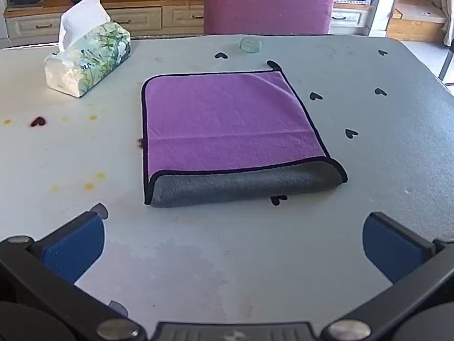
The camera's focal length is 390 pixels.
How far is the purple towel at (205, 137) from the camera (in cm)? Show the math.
Physical span ~ 29.3 cm
Endpoints: (143, 141), (316, 132)
Span in the image = sqrt((316 - 143)**2 + (141 - 132)**2) = 173 px
Depth = focal length * physical span / span in the image = 390 * 29.3 / 173 = 66.1 cm
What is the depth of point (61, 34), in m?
0.648
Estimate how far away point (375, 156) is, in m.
0.643
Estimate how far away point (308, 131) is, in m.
0.671
